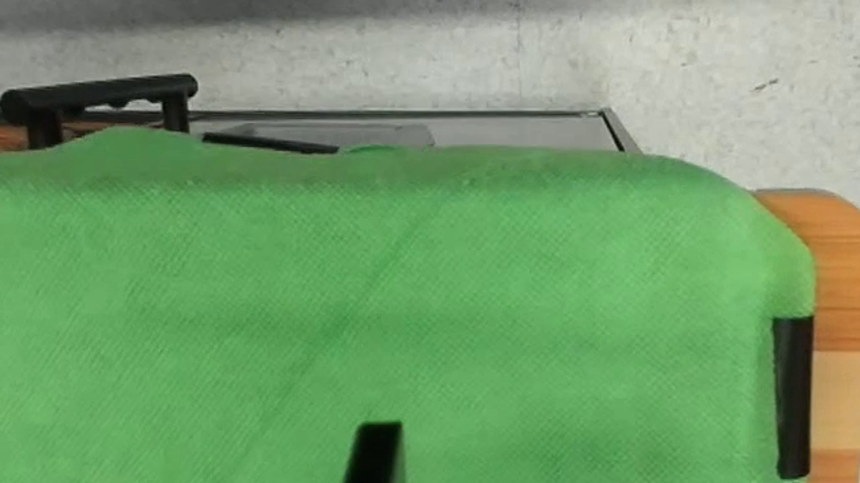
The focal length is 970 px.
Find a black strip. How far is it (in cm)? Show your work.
Pixel: (791, 398)
Opposite edges: (793, 318), (793, 479)
Size in pixels = 479 − 318 = 161 px
Physical size ≈ 5.3 cm
Depth = focal length × physical size ÷ size in pixels = 970 × 5.3 ÷ 161 = 31.9 cm
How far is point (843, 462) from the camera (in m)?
0.32
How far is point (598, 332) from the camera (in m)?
0.31
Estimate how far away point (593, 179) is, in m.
0.30
